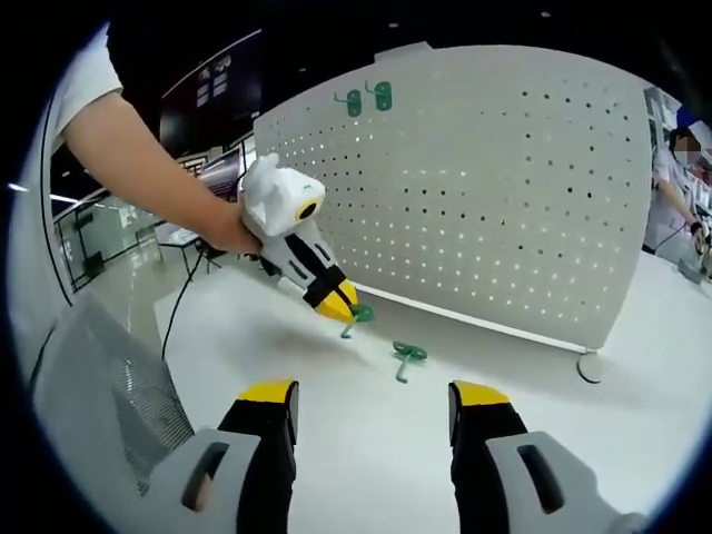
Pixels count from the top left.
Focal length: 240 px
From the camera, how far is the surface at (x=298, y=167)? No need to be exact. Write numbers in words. forty centimetres
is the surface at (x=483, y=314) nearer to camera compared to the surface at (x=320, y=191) no
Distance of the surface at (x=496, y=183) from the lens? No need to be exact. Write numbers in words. twenty-two centimetres
